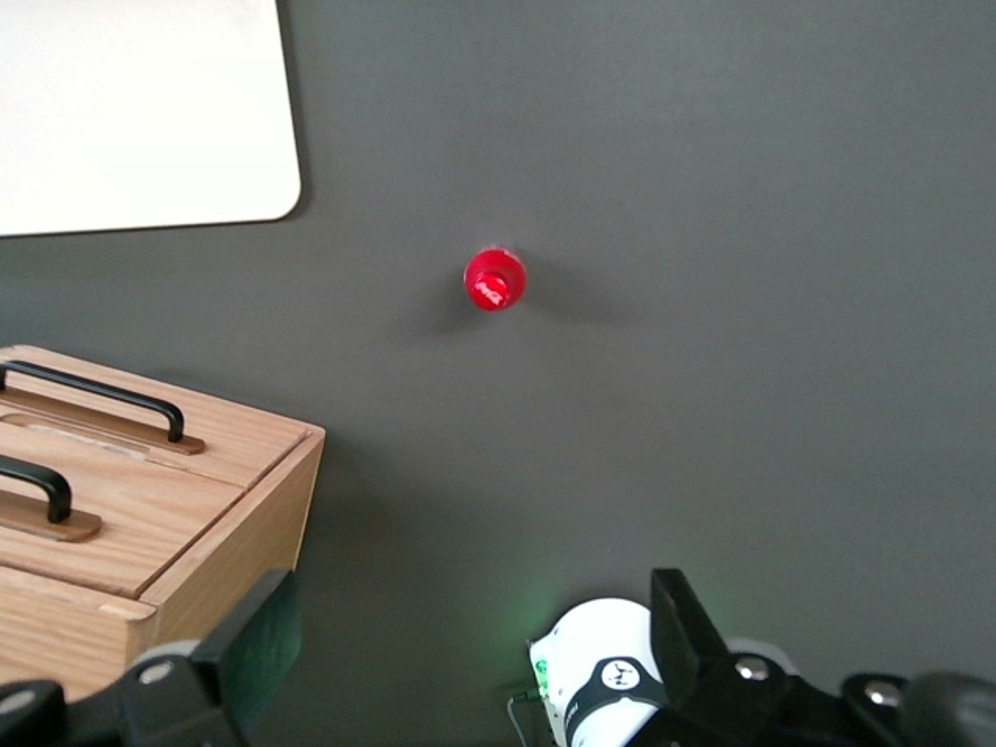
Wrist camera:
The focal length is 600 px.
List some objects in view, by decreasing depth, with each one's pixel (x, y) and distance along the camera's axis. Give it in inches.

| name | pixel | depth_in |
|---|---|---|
| white board | [115, 114] | 22.3 |
| red bottle | [495, 277] | 17.6 |
| wooden drawer box | [136, 512] | 16.9 |

